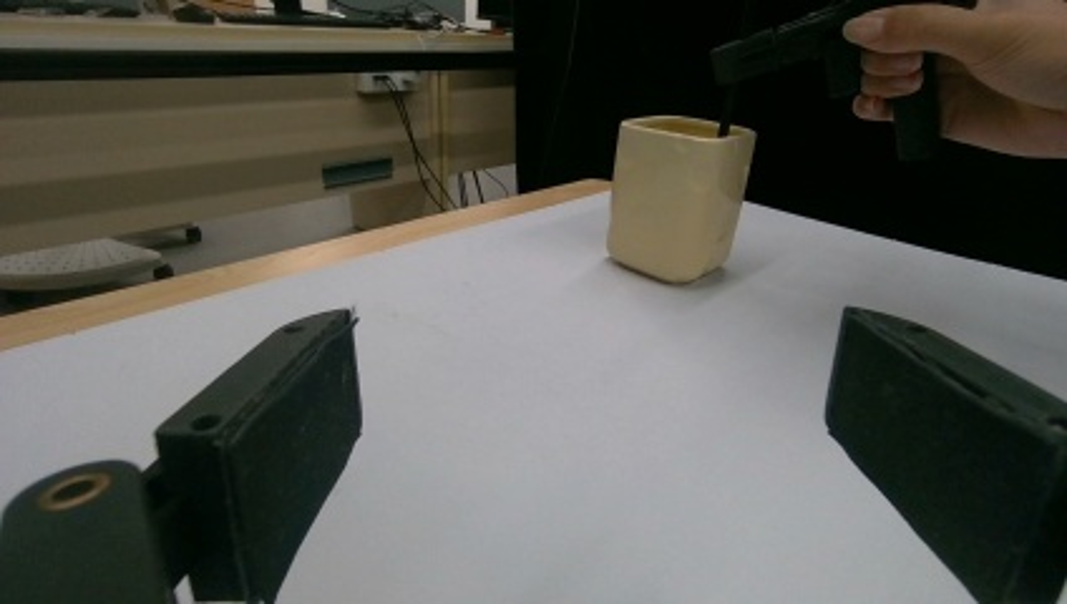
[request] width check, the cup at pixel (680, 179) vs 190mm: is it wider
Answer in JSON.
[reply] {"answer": false}
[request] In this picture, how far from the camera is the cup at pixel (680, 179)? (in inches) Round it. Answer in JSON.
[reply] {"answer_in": 15}
